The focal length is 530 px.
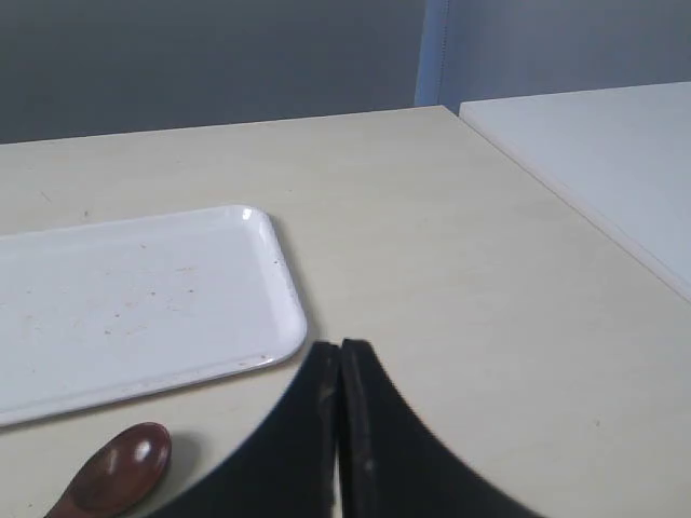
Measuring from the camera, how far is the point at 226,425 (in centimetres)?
30.7

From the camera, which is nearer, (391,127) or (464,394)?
(464,394)

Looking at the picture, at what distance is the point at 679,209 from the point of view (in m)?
0.506

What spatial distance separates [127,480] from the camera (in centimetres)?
27.0

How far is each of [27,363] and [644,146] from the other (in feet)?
2.107

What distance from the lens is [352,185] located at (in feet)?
1.795

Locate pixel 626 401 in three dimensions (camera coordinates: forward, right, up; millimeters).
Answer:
(331, 174, -102)

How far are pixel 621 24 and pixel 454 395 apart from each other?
1029 millimetres

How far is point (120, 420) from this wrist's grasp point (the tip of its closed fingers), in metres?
0.240

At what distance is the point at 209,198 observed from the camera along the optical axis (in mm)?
520

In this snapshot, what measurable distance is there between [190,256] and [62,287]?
3.73 inches

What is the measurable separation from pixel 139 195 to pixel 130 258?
0.359 ft

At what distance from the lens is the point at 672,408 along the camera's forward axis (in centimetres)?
32.7

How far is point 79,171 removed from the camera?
563mm

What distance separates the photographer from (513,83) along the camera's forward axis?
1.050 metres

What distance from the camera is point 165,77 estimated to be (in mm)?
813

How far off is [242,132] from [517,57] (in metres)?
0.626

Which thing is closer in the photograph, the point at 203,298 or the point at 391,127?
the point at 203,298

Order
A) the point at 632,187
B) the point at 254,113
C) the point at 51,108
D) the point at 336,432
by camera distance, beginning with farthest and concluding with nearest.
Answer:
1. the point at 254,113
2. the point at 51,108
3. the point at 632,187
4. the point at 336,432

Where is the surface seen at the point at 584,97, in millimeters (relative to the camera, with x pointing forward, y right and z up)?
(748, 335, 194)

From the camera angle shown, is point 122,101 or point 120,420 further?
point 122,101

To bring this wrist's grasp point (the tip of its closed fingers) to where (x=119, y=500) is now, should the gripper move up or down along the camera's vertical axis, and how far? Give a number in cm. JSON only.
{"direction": "down", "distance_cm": 9.8}

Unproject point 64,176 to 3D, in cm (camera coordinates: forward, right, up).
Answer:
(55.1, -28.7, 6.2)

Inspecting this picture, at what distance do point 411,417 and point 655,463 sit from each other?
283mm

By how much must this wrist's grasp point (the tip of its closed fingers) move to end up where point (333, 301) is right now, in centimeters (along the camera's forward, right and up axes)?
(27.7, -0.8, -1.7)

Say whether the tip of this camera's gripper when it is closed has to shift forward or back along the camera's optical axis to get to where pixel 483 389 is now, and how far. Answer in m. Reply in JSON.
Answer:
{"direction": "forward", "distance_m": 0.215}

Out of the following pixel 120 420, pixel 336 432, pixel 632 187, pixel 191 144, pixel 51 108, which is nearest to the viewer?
pixel 336 432
